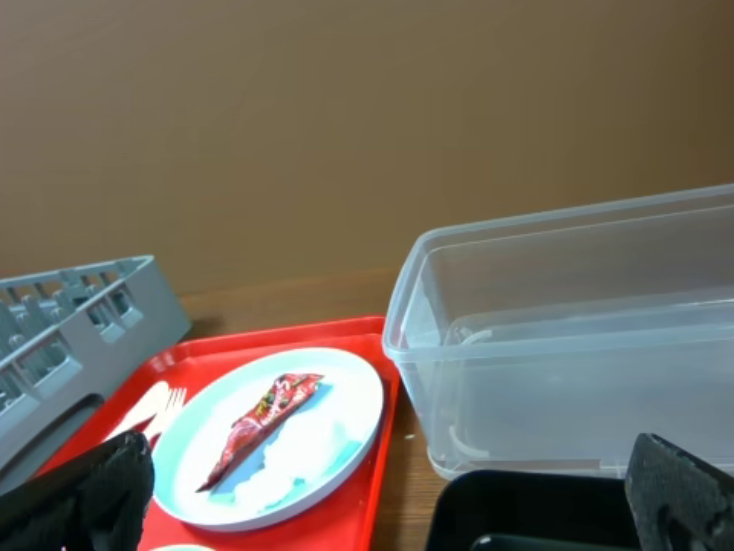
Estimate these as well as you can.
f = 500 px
depth to pixel (609,230): 38.4 cm
spatial distance pixel (55,317) to pixel (366,518): 51.6 cm
pixel (565,492) to pixel (335,29) dist: 48.8 cm
farther of pixel (55,317) and pixel (363,492): pixel (55,317)
